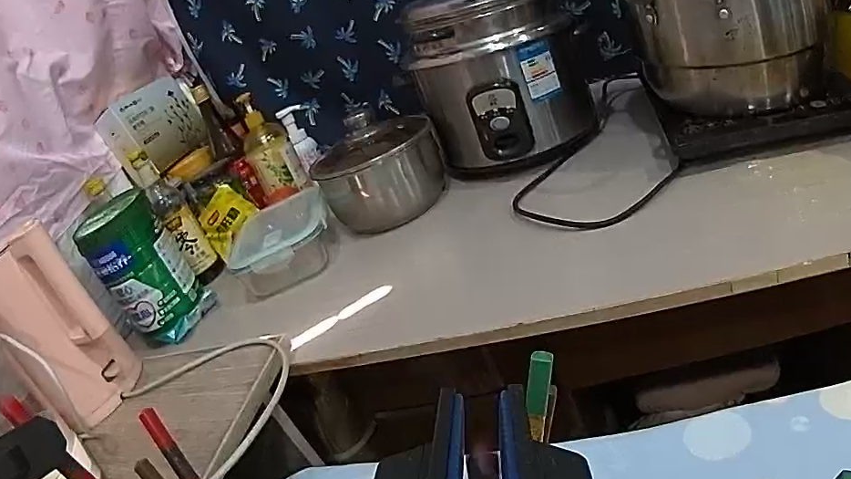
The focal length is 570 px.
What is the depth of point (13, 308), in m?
0.461
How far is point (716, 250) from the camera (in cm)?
48.9
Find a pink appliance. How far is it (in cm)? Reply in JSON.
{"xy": [25, 291], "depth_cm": 47.3}
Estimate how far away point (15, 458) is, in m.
0.120
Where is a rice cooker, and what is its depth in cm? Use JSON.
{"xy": [490, 60], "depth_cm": 68.0}
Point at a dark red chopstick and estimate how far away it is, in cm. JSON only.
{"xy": [151, 422], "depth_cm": 21.9}
